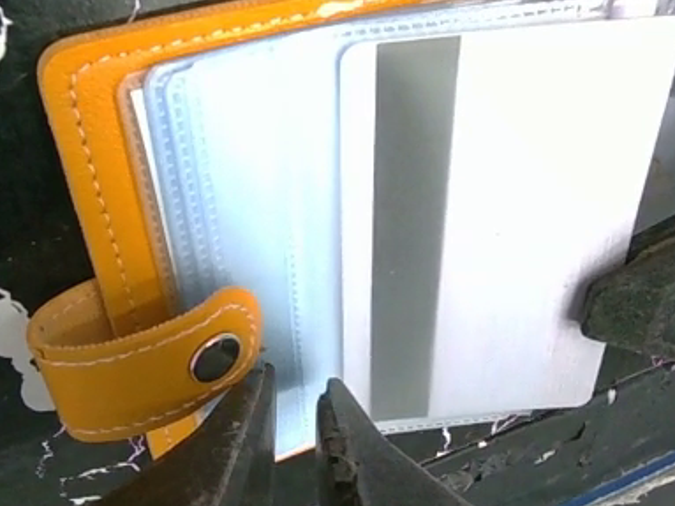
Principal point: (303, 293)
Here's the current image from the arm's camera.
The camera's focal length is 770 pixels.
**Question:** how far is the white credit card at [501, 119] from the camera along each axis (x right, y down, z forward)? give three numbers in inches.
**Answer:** (1.3, -1.1, 4.8)

